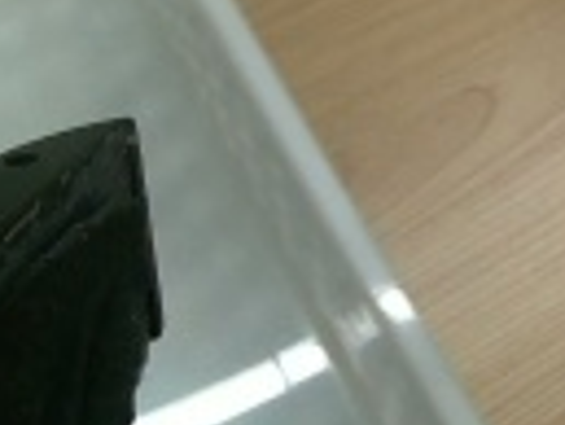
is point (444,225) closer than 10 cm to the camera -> no
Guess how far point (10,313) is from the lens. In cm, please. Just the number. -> 7
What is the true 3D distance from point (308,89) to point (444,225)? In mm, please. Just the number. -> 52
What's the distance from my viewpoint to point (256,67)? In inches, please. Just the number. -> 7
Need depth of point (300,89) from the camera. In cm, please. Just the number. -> 26
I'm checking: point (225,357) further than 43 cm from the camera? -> no
